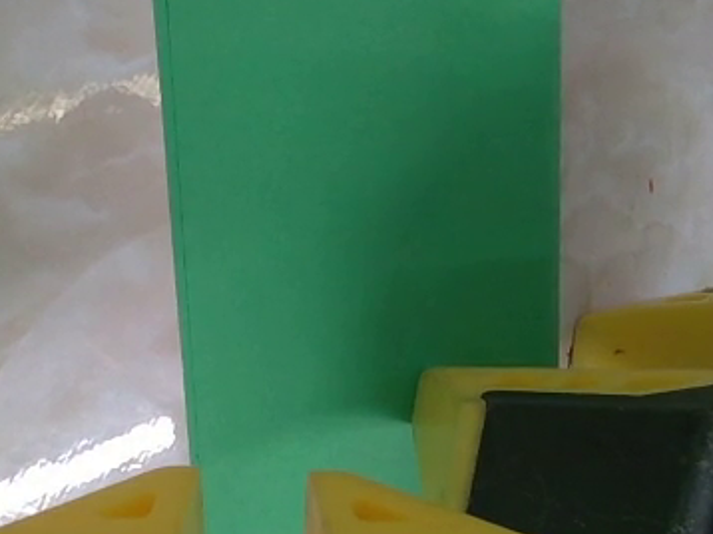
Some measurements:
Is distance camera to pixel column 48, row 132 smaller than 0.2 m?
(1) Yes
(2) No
(1) Yes
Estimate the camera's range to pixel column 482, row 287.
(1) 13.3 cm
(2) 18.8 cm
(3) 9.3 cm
(2) 18.8 cm
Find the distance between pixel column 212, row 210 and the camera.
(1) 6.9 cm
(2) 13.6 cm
(2) 13.6 cm
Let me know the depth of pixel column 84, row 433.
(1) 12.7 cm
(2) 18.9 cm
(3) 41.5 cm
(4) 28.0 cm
(1) 12.7 cm
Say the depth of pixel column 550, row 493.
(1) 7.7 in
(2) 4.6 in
(2) 4.6 in
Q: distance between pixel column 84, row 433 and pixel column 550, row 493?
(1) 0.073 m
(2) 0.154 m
(1) 0.073 m
